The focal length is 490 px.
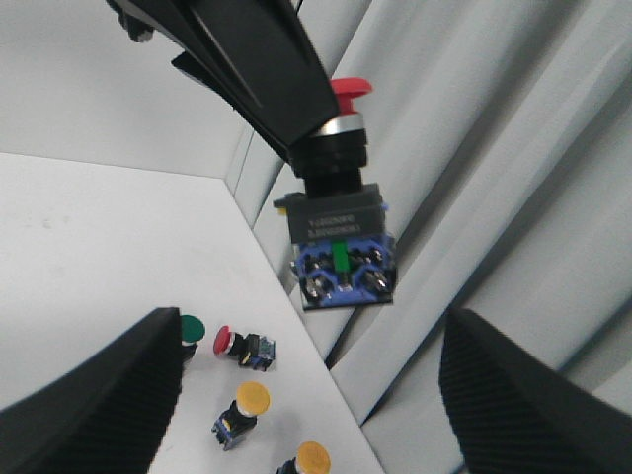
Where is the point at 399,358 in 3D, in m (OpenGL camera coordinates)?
(0.110, -0.169, -0.619)

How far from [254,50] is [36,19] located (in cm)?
64.2

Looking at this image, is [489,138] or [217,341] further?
[217,341]

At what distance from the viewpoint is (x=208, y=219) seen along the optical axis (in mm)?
859

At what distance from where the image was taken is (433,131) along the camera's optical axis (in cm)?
56.3

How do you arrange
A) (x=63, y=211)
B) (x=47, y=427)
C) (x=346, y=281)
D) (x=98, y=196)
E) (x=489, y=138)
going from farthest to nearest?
(x=98, y=196) → (x=63, y=211) → (x=489, y=138) → (x=346, y=281) → (x=47, y=427)

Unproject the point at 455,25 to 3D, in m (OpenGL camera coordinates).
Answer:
(0.162, 0.227, -0.554)

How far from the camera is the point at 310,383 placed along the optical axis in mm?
688

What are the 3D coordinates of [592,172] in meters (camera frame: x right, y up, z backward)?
(0.261, 0.050, -0.459)

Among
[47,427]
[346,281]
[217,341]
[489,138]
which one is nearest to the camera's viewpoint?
[47,427]

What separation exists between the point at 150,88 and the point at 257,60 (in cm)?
69.9

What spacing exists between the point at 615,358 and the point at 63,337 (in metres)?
0.565

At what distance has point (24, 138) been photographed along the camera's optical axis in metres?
0.742

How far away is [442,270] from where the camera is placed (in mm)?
550

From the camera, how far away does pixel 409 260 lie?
2.046 feet

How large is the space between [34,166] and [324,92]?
74.4cm

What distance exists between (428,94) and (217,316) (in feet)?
1.352

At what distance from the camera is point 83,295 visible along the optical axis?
2.027 ft

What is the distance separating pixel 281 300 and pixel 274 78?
667 mm

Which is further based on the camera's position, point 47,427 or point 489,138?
point 489,138

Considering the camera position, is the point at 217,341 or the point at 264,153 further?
the point at 264,153

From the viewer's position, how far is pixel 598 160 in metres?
0.457

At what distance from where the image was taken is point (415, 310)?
584 millimetres
